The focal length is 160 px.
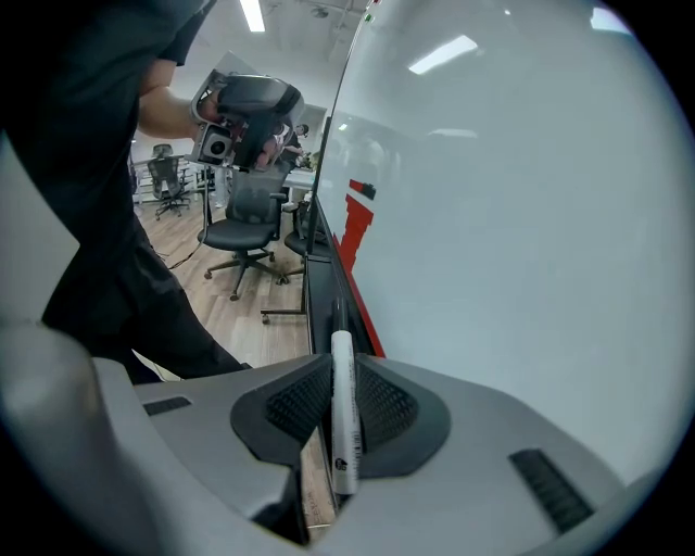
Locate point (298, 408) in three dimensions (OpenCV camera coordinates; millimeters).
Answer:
(-27, 71, 72)

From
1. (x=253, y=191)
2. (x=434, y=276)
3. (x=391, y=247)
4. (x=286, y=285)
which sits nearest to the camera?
(x=434, y=276)

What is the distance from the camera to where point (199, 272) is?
5.849 feet

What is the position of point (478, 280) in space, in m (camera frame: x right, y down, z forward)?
(0.065, 0.002, 0.070)

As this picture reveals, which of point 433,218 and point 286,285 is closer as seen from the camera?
point 433,218

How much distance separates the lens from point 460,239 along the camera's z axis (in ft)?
0.262

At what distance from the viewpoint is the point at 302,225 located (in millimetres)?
1508

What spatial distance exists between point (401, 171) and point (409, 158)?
0.047 ft

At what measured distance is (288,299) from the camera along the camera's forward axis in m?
1.827

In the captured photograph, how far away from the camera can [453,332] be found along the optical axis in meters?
0.081

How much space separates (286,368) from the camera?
7.7 centimetres

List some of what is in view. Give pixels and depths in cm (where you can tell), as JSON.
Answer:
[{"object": "slim white marker", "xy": [344, 376], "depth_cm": 10.4}, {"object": "glossy white whiteboard", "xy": [521, 194]}]

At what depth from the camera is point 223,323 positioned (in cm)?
138.9

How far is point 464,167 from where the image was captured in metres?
0.073

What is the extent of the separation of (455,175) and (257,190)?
1818 mm

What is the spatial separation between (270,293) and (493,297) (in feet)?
6.645

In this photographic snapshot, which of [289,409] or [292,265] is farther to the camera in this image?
[292,265]

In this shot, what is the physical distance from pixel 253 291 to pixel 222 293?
380 mm
